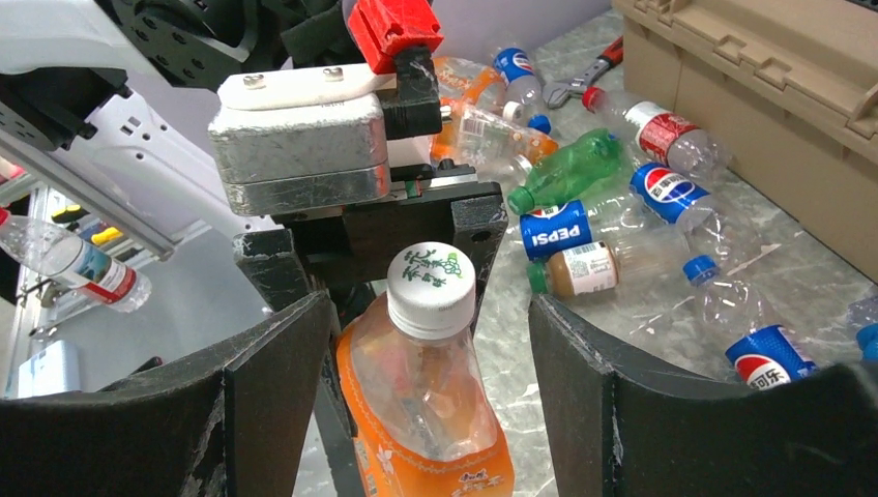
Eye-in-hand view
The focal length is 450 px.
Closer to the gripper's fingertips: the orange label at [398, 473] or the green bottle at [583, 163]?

orange label

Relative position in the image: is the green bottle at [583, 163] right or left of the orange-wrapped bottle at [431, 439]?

right

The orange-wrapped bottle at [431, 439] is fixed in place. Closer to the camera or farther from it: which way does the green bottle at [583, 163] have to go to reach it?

closer

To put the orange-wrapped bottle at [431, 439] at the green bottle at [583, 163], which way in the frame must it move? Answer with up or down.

up

